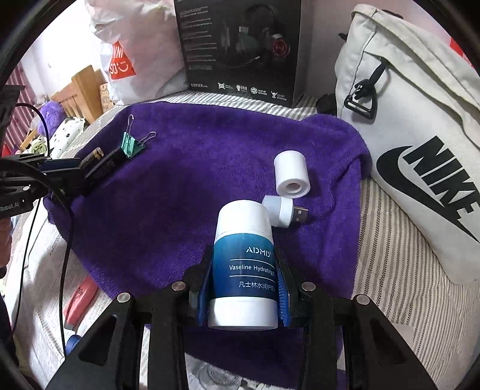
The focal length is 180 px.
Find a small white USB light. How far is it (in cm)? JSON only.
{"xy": [282, 210], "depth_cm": 12.8}
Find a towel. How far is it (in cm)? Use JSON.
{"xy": [180, 186], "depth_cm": 17.2}
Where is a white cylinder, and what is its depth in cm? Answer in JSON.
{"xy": [292, 174], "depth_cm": 13.9}
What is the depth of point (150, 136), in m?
0.223
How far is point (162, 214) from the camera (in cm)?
15.6
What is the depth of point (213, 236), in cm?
14.3
